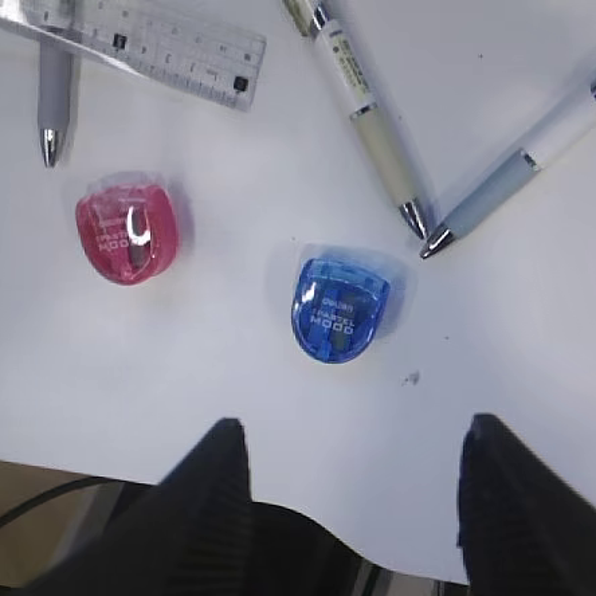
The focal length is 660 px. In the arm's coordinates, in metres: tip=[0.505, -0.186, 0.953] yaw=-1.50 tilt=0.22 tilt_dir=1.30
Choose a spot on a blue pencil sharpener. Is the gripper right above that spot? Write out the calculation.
Blue pencil sharpener: pixel (341, 298)
Where the gripper would land: (422, 230)
Gap right in the image ≈ -0.030 m
Gap up in the image ≈ -0.026 m
Image right, in the arm's axes = (cos(yaw), sin(yaw)) = (cos(-1.50), sin(-1.50)) = (0.071, -0.997)
Image up, in the arm's axes = (-sin(yaw), cos(yaw)) = (0.997, 0.071)
Move = gap right × image right + gap up × image up = -0.030 × (0.071, -0.997) + (-0.026) × (0.997, 0.071) = (-0.028, 0.028) m
Goal = tip + move = (0.505, -0.186) + (-0.028, 0.028) = (0.477, -0.158) m
Distance to move = √((-0.028)² + 0.028²) = 0.040 m
Lined up (within 0.02 m)? 0.040 ≥ 0.02, so no
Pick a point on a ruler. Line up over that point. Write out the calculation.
Ruler: pixel (161, 40)
Where the gripper would land: (422, 230)
Gap right in the image ≈ -0.107 m
Gap up in the image ≈ 0.070 m
Image right, in the arm's axes = (cos(yaw), sin(yaw)) = (cos(-1.50), sin(-1.50)) = (0.071, -0.997)
Image up, in the arm's axes = (-sin(yaw), cos(yaw)) = (0.997, 0.071)
Move = gap right × image right + gap up × image up = -0.107 × (0.071, -0.997) + 0.070 × (0.997, 0.071) = (0.062, 0.112) m
Goal = tip + move = (0.505, -0.186) + (0.062, 0.112) = (0.567, -0.074) m
Distance to move = √(0.062² + 0.112²) = 0.128 m
Lined up to begin with (within 0.02 m)? 0.128 ≥ 0.02, so no
